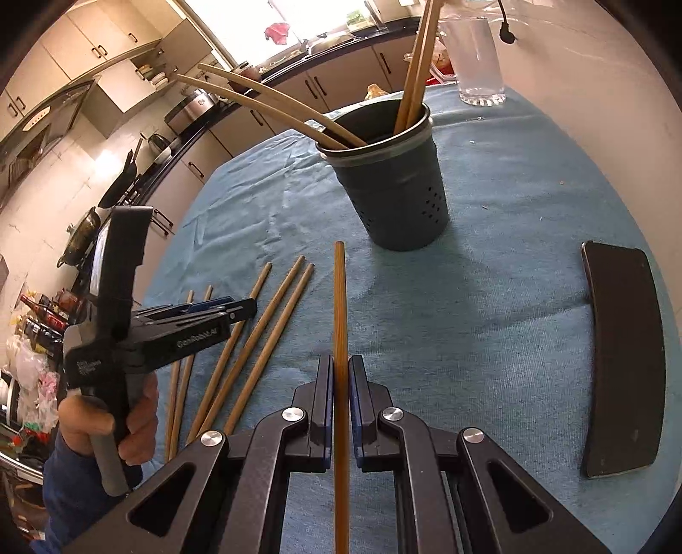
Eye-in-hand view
For the spot at (x=160, y=116) and the spot at (x=203, y=189), how much farther from the camera is the first? -> Relative to the camera, the spot at (x=160, y=116) is deeper than the spot at (x=203, y=189) by 84.3 centimeters.
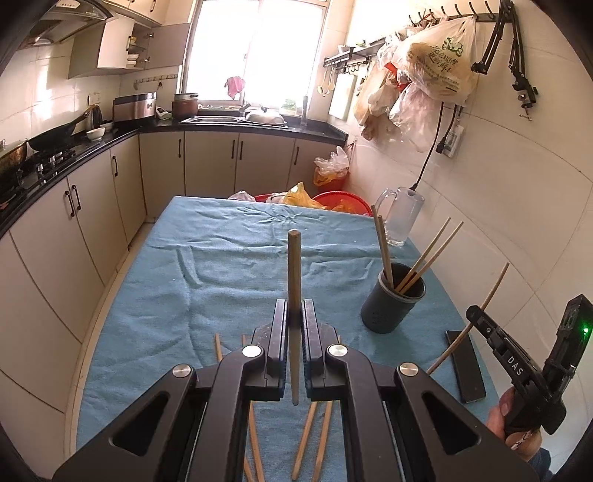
For the spot at (x=323, y=160) and the spot at (x=186, y=266), how much farther from the camera is the first? -> Relative to the camera, the spot at (x=323, y=160) is deeper than the spot at (x=186, y=266) by 94.3 centimeters.
